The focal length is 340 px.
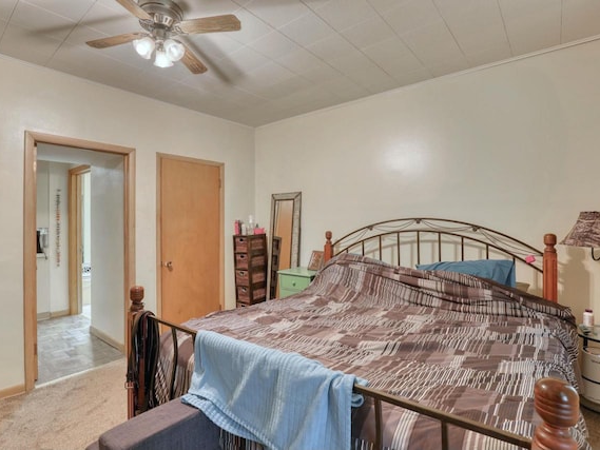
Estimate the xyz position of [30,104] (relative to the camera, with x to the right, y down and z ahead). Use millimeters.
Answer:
(-2161, -961, 2662)

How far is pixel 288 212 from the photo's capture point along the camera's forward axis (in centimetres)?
415

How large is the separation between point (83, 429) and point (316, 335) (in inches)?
65.9

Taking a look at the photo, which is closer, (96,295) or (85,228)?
(96,295)

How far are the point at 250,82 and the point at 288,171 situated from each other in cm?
129

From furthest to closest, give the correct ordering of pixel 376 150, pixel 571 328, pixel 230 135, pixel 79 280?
pixel 79 280
pixel 230 135
pixel 376 150
pixel 571 328

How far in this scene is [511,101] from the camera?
275 centimetres

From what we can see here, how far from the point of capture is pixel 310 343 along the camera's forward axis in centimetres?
173

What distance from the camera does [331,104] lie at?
3.71m

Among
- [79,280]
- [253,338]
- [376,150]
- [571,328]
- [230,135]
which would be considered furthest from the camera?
[79,280]

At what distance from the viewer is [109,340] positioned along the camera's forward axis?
3.75 metres

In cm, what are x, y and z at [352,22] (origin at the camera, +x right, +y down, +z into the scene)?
(34, -131, 221)

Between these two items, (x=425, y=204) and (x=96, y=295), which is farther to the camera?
(x=96, y=295)

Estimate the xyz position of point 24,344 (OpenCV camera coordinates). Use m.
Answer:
(-2.18, 0.94, 2.63)

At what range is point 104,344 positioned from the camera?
3.76 meters

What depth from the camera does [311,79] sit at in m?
3.07

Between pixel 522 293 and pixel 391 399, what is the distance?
5.58 ft

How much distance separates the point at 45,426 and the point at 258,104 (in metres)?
3.25

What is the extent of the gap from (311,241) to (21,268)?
2.69 meters

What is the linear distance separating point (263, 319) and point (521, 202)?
2175mm

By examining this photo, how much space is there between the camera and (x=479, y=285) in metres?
2.29

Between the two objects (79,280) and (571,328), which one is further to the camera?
(79,280)

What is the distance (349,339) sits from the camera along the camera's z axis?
5.92 feet
